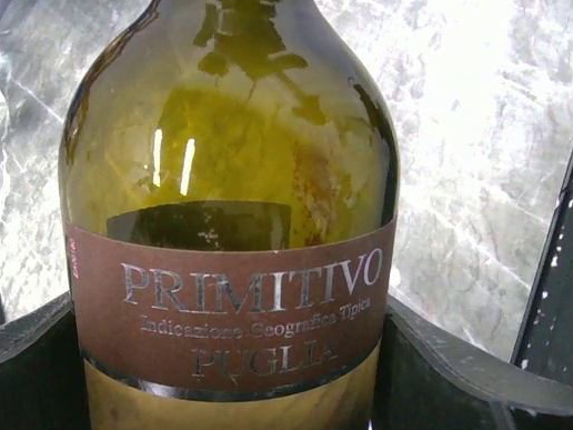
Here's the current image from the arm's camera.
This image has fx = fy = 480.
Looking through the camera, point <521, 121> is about 31.4 cm away.
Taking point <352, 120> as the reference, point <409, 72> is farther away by 25.1 cm.
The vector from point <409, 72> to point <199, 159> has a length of 29.3 cm.
